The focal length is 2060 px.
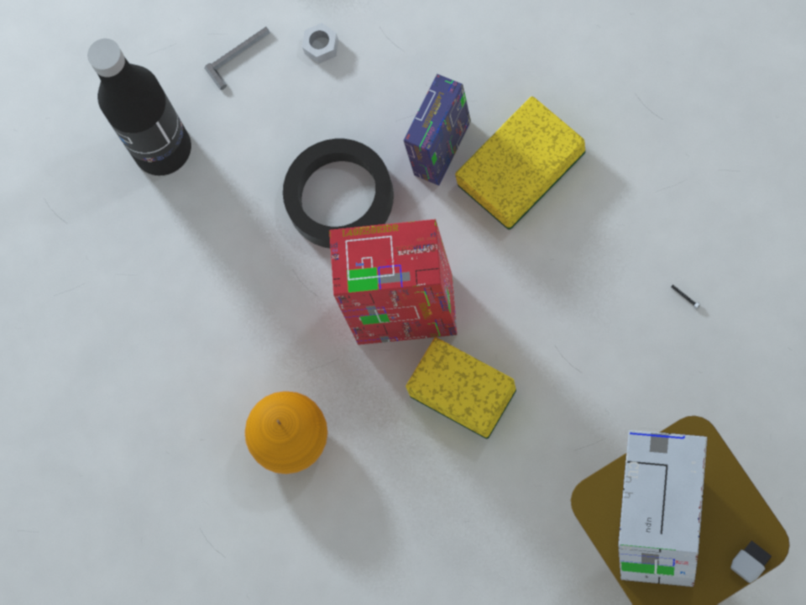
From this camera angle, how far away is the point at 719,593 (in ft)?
5.726

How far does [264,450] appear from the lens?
1.890 m

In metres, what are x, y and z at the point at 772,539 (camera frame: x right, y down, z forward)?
(0.314, 0.201, 1.754)

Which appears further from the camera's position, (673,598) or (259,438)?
(259,438)

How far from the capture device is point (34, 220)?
6.725 feet

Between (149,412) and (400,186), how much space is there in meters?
0.329

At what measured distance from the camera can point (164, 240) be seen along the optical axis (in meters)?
2.028

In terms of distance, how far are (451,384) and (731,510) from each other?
0.297 metres

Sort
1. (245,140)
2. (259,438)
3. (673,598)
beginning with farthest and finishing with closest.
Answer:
(245,140) > (259,438) > (673,598)

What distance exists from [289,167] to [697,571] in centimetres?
57.1

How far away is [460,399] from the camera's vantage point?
6.258 feet

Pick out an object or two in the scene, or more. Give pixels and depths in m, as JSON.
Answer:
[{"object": "plug", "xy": [751, 562], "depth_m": 1.739}, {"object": "hex key", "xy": [231, 55], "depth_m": 2.070}]

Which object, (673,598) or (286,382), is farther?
(286,382)

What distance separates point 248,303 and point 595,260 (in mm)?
337

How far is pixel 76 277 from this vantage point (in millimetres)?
2027

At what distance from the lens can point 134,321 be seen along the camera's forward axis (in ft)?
6.584

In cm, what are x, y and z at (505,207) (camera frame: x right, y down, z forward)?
(9.7, -9.0, 196.4)

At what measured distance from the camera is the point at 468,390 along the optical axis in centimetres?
190.9
